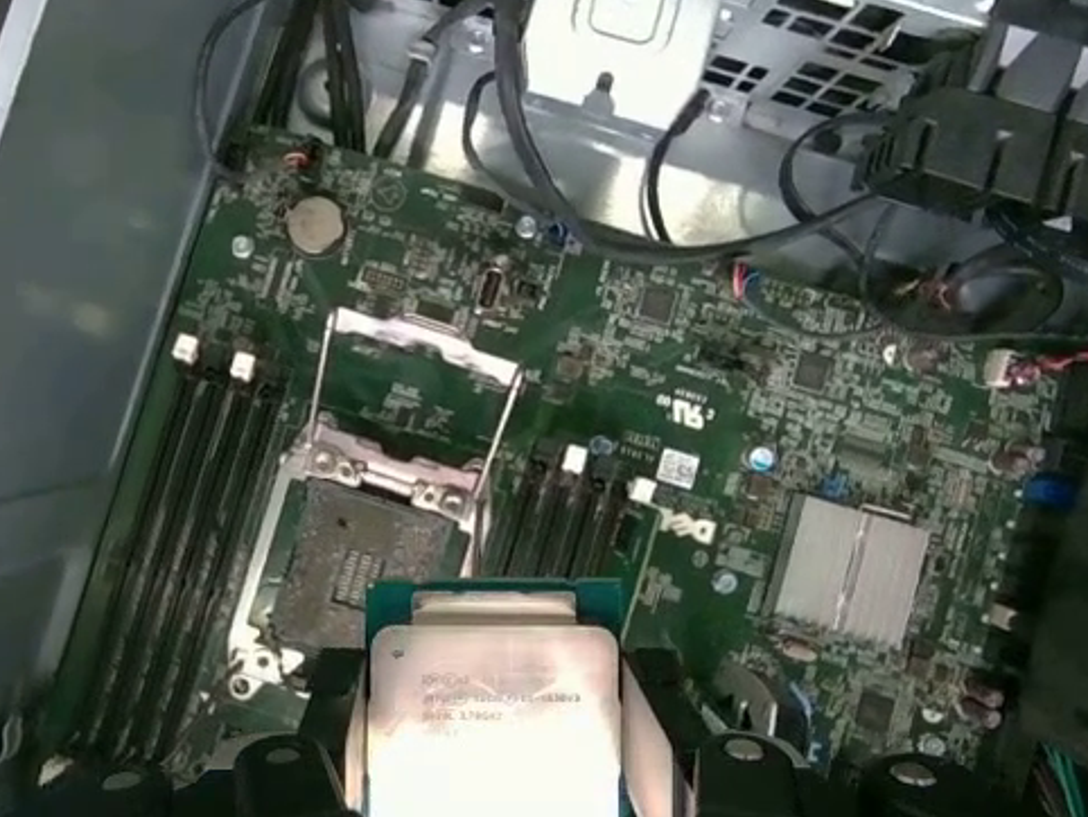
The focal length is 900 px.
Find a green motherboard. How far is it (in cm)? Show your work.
Position in the image: (797, 502)
Edge pixels: (135, 429), (980, 678)
Size in the image = sqrt((980 - 135)**2 + (678 - 429)**2) = 881 px
True size ~ 30.3 cm
Distance from the camera = focal length * true size / size in the image = 900 * 30.3 / 881 = 31.0 cm
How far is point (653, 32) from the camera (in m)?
0.237
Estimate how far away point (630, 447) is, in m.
0.311
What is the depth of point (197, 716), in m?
0.306
